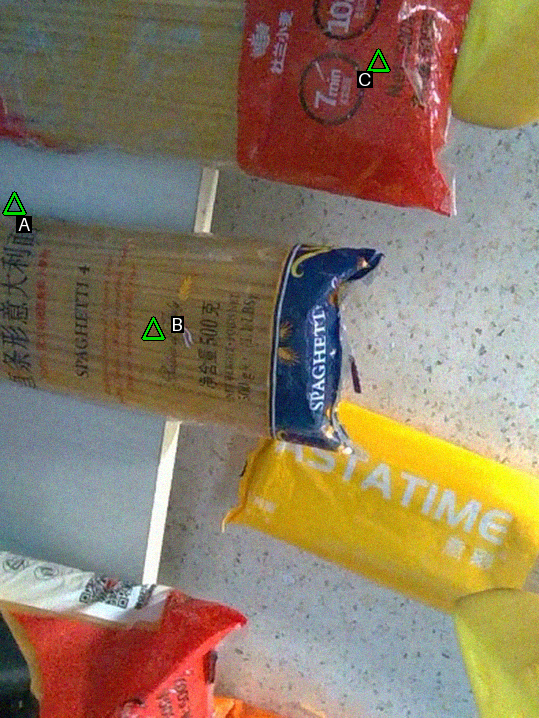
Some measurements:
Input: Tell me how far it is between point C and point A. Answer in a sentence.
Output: The 3D distance between point C and point A comes to 17.4 cm.
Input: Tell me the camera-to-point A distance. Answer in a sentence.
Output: Point A lies at roughly 25.0 cm from the camera.
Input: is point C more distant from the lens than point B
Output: Nope.
